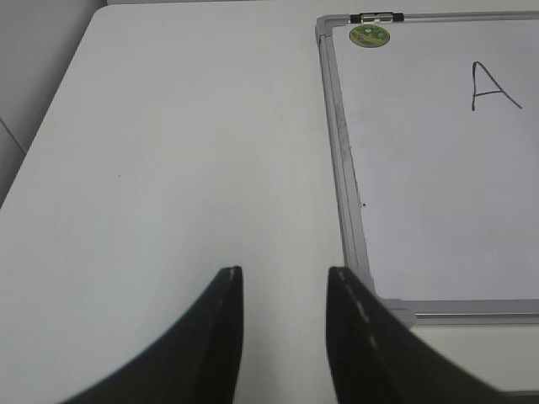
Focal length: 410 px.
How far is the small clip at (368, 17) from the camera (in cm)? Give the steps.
Actual size: about 8.0 cm
Edge pixels: (349, 18), (403, 17)
Apparent size = sqrt((403 - 349)^2 + (18 - 17)^2) = 54 px
Depth = focal length * actual size / apparent size = 410 * 8.0 / 54 = 60.7 cm
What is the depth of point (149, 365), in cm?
7.2
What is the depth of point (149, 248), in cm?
40.2
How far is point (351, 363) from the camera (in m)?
0.089
